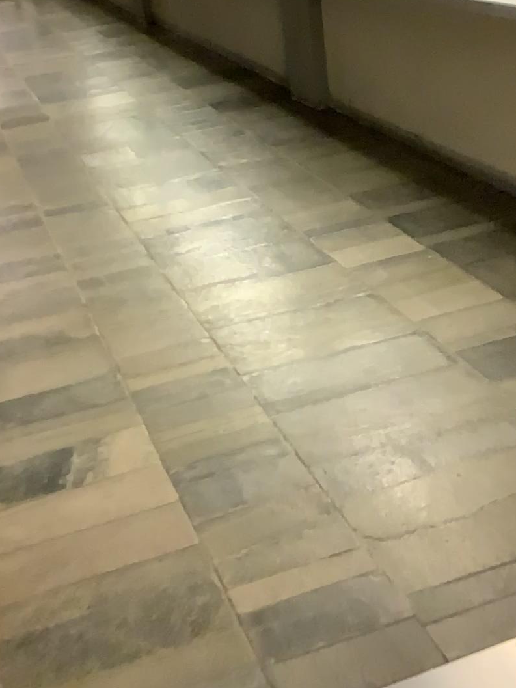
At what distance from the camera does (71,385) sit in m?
3.05

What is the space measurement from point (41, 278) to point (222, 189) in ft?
3.53

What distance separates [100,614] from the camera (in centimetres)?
211

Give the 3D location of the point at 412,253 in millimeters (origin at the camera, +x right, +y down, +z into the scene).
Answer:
(553, -323, 3680)

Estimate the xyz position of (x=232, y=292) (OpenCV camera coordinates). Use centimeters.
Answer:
(-9, -18, 352)

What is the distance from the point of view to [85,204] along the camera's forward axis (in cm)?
463

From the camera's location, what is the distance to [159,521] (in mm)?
2375

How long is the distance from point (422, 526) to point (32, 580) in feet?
2.72

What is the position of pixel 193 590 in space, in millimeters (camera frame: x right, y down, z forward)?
(-130, 494, 2141)

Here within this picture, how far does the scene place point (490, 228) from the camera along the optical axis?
12.7 ft

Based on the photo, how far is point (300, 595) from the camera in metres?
2.08

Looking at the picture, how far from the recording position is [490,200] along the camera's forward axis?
4.14 meters

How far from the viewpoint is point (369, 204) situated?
13.9 feet

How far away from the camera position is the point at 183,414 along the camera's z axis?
9.22ft
